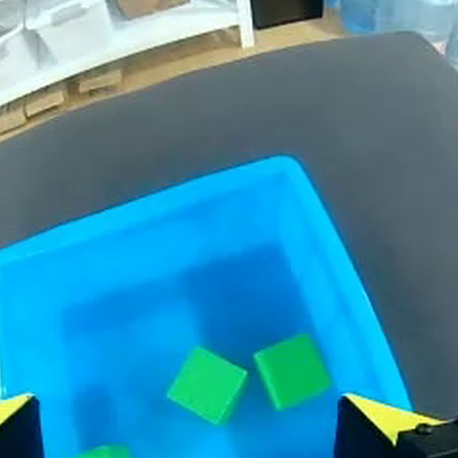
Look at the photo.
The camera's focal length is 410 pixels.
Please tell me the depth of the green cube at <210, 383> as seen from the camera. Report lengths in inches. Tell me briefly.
The green cube at <210, 383> appears at a camera distance of 7.5 in.
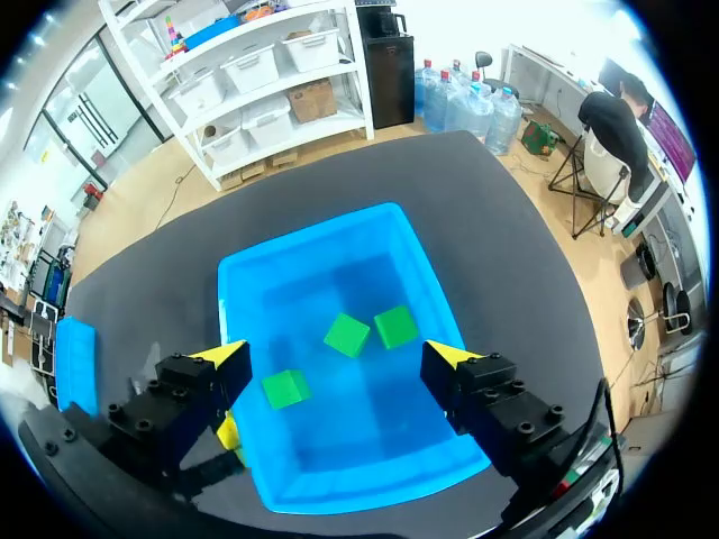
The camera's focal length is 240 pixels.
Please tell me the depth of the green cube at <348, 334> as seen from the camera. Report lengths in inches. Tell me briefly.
The green cube at <348, 334> appears at a camera distance of 7.5 in.
